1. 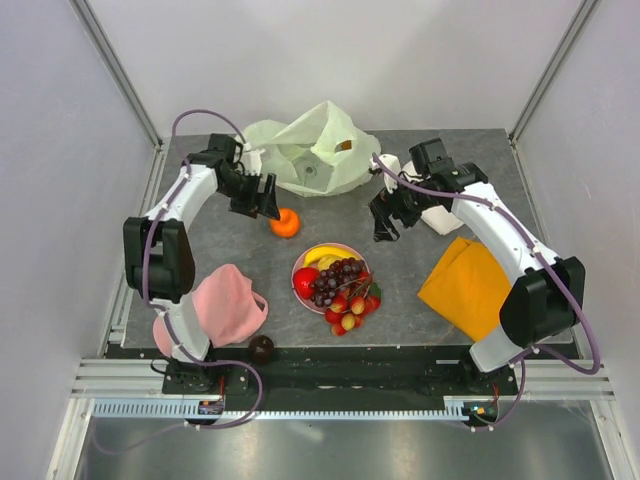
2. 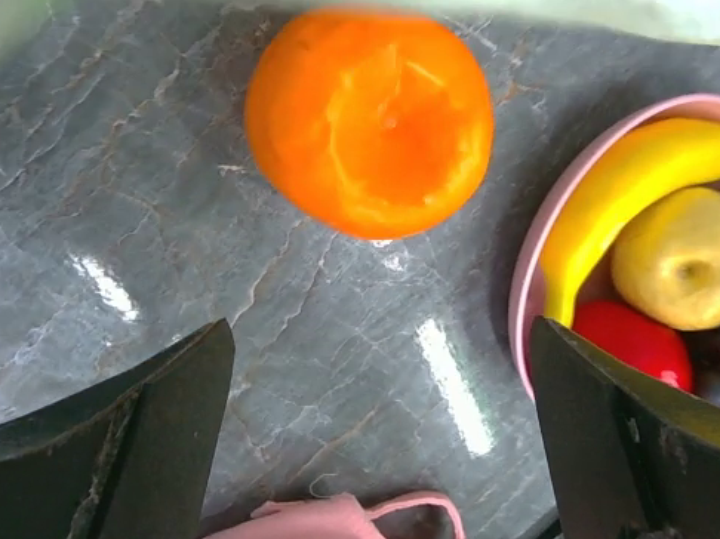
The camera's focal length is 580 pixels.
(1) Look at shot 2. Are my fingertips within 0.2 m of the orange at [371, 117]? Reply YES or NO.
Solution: YES
